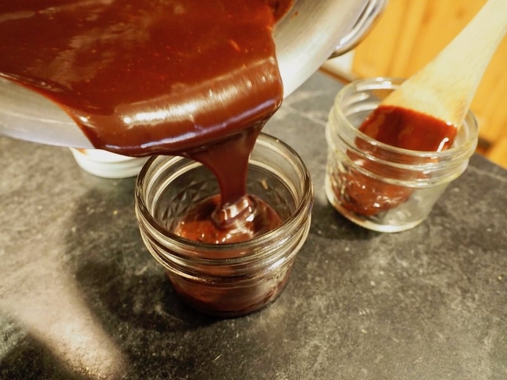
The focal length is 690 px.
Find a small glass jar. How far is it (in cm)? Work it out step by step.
Location: (225, 261)
Edge pixels: (146, 244), (309, 213)
Apparent size = sqrt((309 - 146)**2 + (244 - 213)**2) = 166 px
Physical size ~ 7.0 cm
Depth = focal length * physical size / apparent size = 690 * 7.0 / 166 = 29.1 cm
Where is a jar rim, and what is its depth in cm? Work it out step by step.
Location: (229, 246)
Edge pixels: (139, 217), (311, 202)
Apparent size = sqrt((311 - 139)**2 + (217 - 202)**2) = 173 px
Physical size ~ 6.9 cm
Depth = focal length * physical size / apparent size = 690 * 6.9 / 173 = 27.5 cm
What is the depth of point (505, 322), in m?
0.297
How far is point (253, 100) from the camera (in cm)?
24.6
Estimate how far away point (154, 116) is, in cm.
23.6
